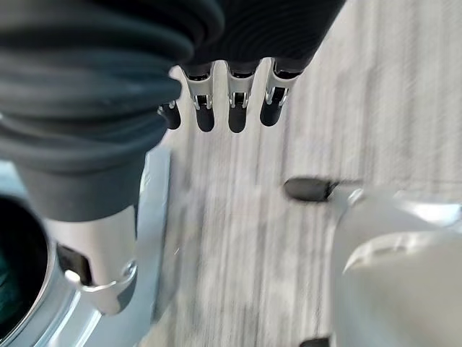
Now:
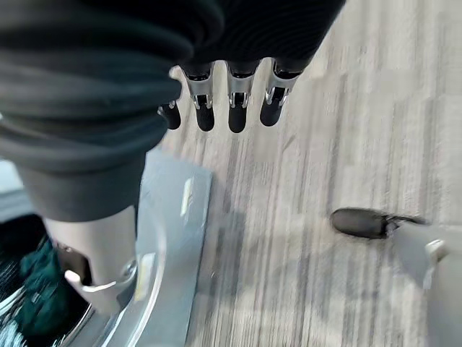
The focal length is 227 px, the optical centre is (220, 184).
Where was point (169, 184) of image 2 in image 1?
hidden
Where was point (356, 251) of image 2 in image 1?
[306, 215]
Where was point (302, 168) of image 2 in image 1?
[257, 141]
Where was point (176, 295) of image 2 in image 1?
[139, 273]
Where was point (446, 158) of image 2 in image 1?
[383, 124]
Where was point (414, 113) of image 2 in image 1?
[356, 82]
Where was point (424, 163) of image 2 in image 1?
[364, 130]
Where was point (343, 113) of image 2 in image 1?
[294, 85]
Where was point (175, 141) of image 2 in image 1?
hidden
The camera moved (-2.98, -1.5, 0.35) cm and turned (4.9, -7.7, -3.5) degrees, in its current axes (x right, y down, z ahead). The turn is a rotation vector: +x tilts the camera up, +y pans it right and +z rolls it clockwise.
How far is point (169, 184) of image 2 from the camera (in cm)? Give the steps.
In image 1: hidden, so can't triangulate
Depth by eye ≈ 53.2 cm
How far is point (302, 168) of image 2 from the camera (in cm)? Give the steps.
In image 1: (257, 141)
Lens distortion: small
With the camera's turn undone = (257, 141) rotated by (-4.9, 7.7, 3.5) degrees = (291, 163)
Shift in x = 291 - 302 = -11 px
Pixels from centre = 291 - 220 = 71 px
Depth = (focal length * move right - pixels from centre * move ahead) / shift = (227 * (-2.98) - 71 * 0.35) / (-11) = (-676.46 - 24.85) / (-11) = -701.31 / (-11) = 63.8 cm
